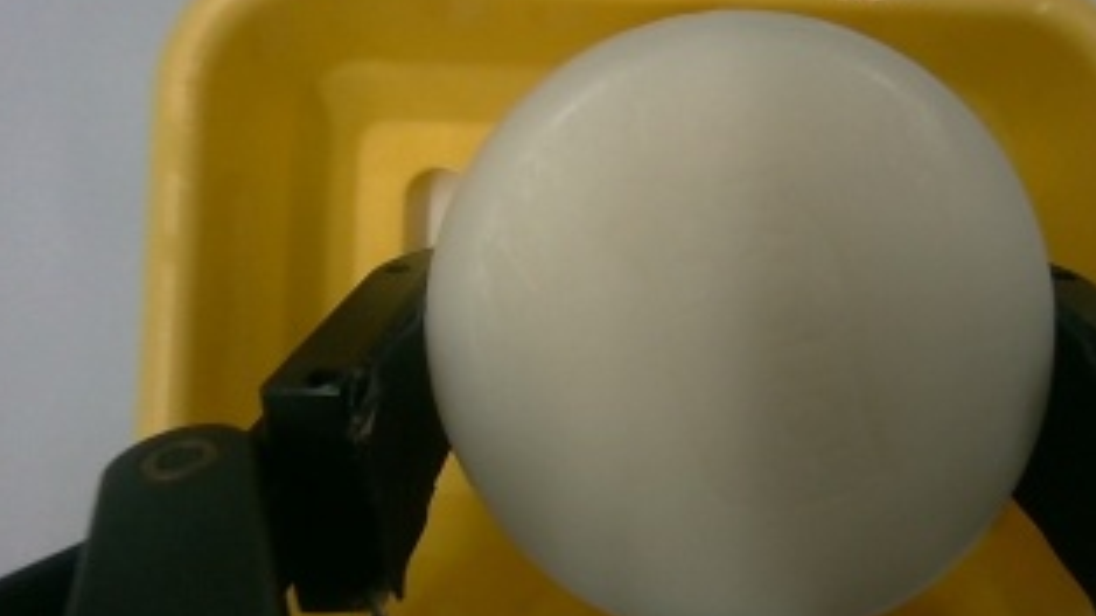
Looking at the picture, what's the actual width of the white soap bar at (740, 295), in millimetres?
57 mm
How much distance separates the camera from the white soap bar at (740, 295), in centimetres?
6.6 cm
